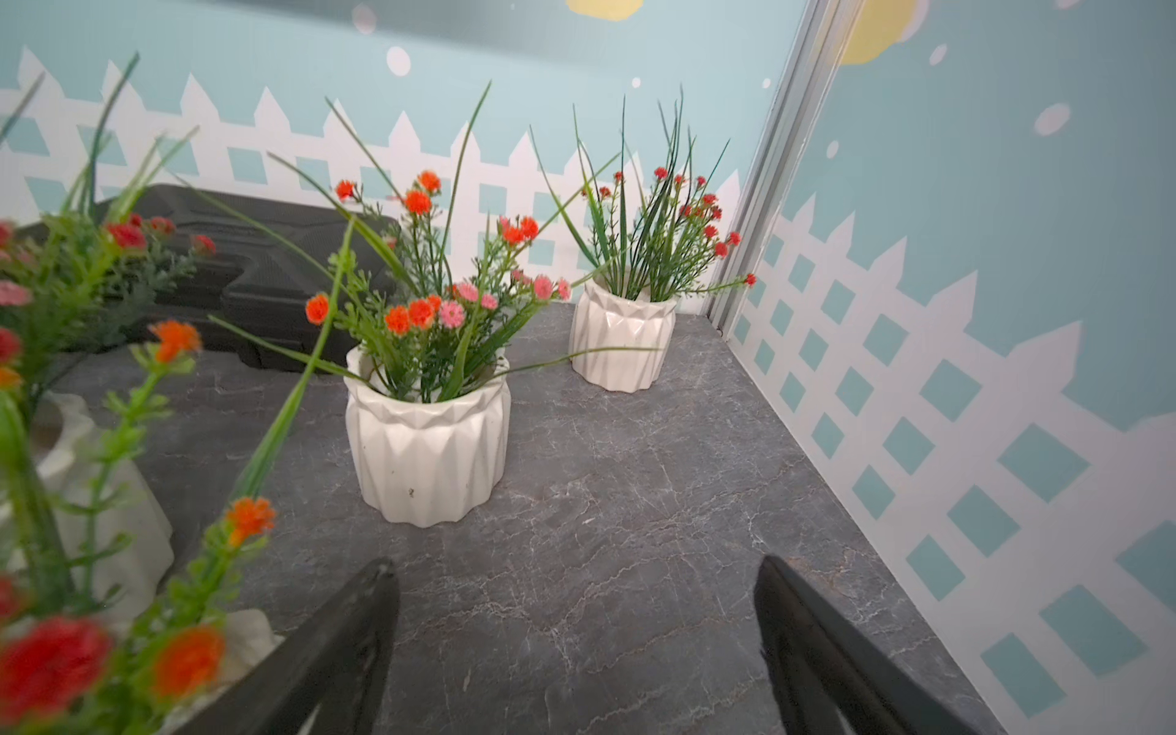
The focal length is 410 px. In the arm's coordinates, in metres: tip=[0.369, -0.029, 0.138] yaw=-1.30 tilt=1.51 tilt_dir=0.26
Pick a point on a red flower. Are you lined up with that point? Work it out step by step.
Red flower: pixel (316, 304)
Going straight down, the gripper lands: below the image
Gap right in the image ~ -0.105 m
Gap up in the image ~ 0.087 m
Image right, in the arm's axes = (cos(yaw), sin(yaw)) = (cos(-1.30), sin(-1.30)) = (0.267, -0.964)
Image up, in the arm's axes = (-sin(yaw), cos(yaw)) = (0.964, 0.267)
Move = gap right * image right + gap up * image up = -0.105 * (0.267, -0.964) + 0.087 * (0.964, 0.267) = (0.056, 0.124) m
Target = tip + move = (0.369, -0.029) + (0.056, 0.124) = (0.425, 0.095) m
Length of the move = sqrt(0.056**2 + 0.124**2) = 0.136 m
Lined up (within 0.02 m)? 0.136 >= 0.02, so no
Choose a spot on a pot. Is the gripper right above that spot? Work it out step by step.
Pot: pixel (426, 450)
Going straight down, the gripper lands: below the image
Gap right in the image ~ -0.070 m
Gap up in the image ~ 0.100 m
Image right, in the arm's axes = (cos(yaw), sin(yaw)) = (cos(-1.30), sin(-1.30)) = (0.267, -0.964)
Image up, in the arm's axes = (-sin(yaw), cos(yaw)) = (0.964, 0.267)
Move = gap right * image right + gap up * image up = -0.070 * (0.267, -0.964) + 0.100 * (0.964, 0.267) = (0.078, 0.094) m
Target = tip + move = (0.369, -0.029) + (0.078, 0.094) = (0.447, 0.065) m
Length of the move = sqrt(0.078**2 + 0.094**2) = 0.122 m
Lined up (within 0.02 m)? 0.122 >= 0.02, so no
